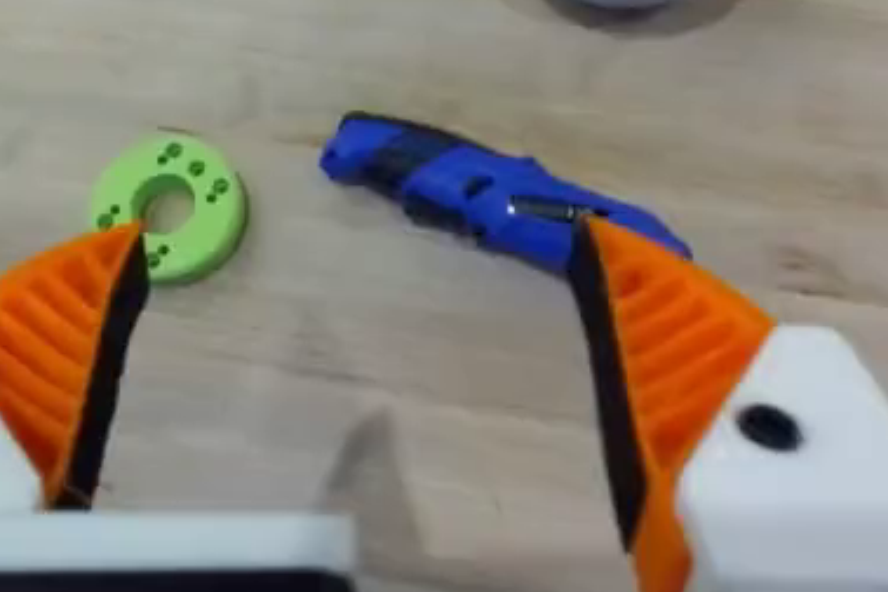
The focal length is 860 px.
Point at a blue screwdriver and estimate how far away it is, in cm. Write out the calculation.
Pixel: (489, 203)
Edges: (488, 250), (524, 158)
Size in the image = sqrt((524 - 488)**2 + (250 - 158)**2) = 99 px
Real size ~ 5.4 cm
Distance = focal length * real size / size in the image = 860 * 5.4 / 99 = 46.9 cm
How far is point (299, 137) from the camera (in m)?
0.528
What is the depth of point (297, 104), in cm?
53.7
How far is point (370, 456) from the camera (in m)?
0.449
